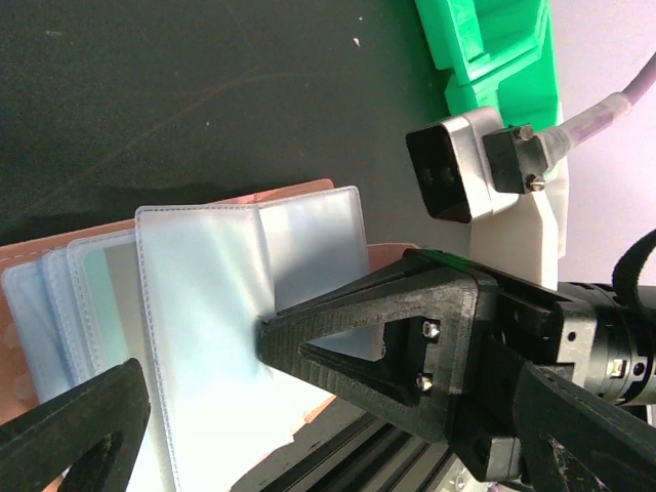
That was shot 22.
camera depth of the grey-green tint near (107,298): 10.7 centimetres
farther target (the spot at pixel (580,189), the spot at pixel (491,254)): The spot at pixel (580,189)
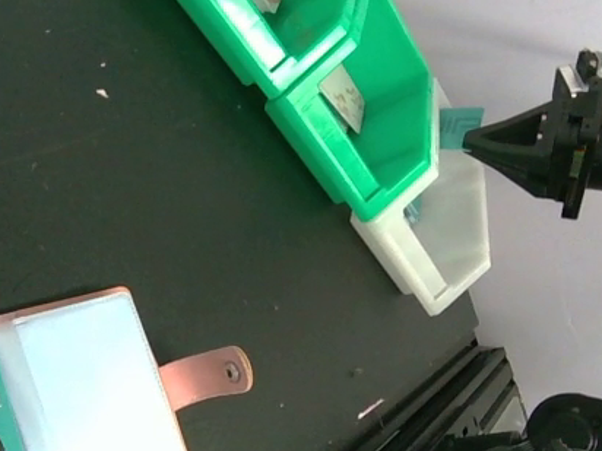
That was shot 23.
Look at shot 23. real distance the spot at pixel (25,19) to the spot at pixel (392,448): 36.7 centimetres
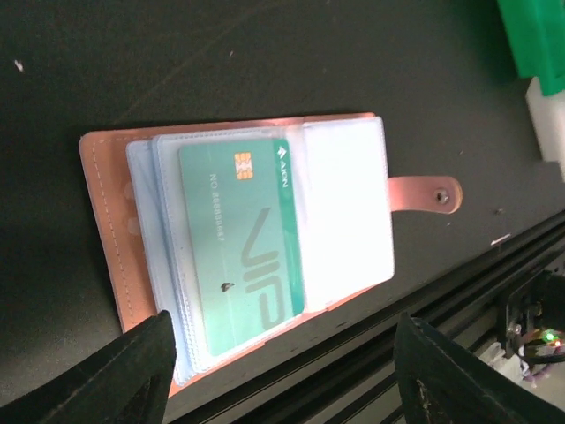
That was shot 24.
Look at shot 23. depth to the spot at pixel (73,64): 28.1 centimetres
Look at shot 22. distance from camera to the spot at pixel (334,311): 14.6 centimetres
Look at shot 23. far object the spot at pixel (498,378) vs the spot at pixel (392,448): The spot at pixel (498,378)
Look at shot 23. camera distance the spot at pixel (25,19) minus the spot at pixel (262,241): -10.2 centimetres
